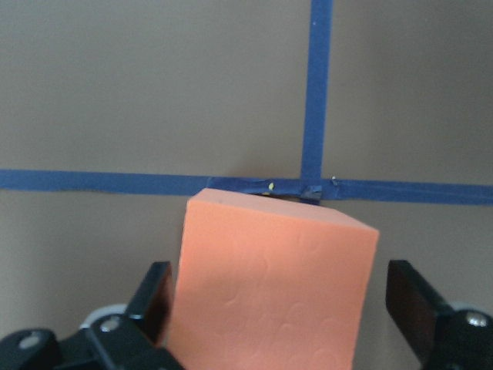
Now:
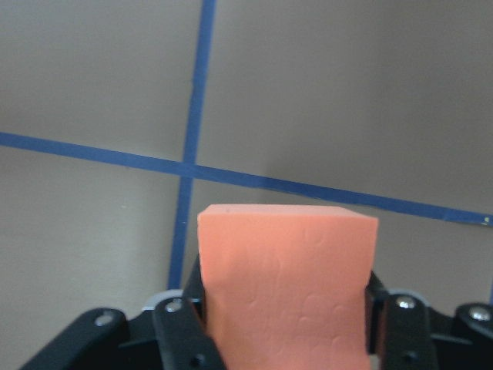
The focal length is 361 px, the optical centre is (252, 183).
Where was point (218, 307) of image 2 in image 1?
moved
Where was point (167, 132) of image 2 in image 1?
out of view
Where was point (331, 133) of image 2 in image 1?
[18, 87]
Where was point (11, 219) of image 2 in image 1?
out of view
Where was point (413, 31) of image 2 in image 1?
out of view
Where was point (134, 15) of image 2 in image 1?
out of view
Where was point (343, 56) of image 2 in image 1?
out of view
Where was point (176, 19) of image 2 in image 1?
out of view
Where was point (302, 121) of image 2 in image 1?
out of view
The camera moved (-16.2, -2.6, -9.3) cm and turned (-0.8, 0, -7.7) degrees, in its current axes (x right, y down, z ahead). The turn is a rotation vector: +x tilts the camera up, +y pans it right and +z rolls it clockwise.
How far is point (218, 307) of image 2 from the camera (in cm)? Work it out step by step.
Match in image 1: it moved, so can't triangulate
Depth ≈ 12.1 cm
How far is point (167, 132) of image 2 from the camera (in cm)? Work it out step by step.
Match in image 1: out of view, so can't triangulate
Depth ≈ 26.3 cm
